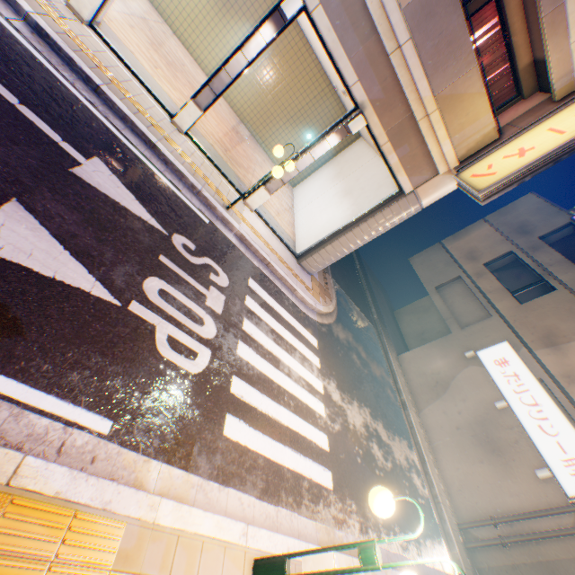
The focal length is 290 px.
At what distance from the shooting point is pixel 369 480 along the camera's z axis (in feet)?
24.6

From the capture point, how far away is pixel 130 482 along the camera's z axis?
3113mm

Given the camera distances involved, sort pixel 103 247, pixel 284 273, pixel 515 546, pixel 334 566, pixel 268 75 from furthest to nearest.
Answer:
pixel 268 75
pixel 515 546
pixel 284 273
pixel 103 247
pixel 334 566

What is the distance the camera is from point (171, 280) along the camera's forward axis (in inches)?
203

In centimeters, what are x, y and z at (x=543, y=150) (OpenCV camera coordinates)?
(587, -315, 660)

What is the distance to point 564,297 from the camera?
1370cm

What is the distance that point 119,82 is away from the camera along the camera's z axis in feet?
21.9

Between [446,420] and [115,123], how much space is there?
16.6 metres

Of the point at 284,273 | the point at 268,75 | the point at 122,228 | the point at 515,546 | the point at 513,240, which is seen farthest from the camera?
the point at 513,240

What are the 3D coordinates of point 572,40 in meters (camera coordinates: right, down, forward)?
(6.59, -5.70, 6.64)

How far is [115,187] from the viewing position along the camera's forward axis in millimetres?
5168

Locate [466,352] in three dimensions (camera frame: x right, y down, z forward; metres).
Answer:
(9.04, 3.29, 14.50)

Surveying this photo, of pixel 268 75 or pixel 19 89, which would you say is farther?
pixel 268 75

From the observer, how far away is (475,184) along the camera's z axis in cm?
729

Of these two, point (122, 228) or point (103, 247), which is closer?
point (103, 247)

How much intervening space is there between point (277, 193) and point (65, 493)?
40.9 feet

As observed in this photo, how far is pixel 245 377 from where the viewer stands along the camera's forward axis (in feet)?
18.1

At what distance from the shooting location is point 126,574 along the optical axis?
8.41ft

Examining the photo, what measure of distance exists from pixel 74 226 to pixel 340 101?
13852 millimetres

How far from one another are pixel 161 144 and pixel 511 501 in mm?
16365

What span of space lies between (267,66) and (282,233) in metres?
8.18

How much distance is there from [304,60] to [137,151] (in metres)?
10.6

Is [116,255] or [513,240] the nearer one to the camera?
[116,255]
